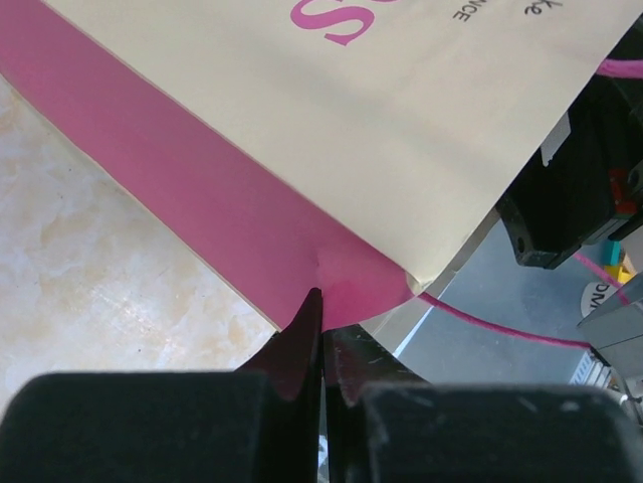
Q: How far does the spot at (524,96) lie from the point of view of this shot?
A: around 9.8 cm
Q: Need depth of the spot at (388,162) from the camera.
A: around 9.4 cm
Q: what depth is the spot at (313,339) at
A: around 9.7 cm
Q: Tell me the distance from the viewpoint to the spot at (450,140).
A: around 9.5 cm
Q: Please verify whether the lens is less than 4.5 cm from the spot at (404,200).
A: no
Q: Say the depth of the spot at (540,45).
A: around 10.2 cm
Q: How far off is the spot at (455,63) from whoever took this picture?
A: around 10.1 cm
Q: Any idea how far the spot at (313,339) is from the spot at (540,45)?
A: around 8.7 cm
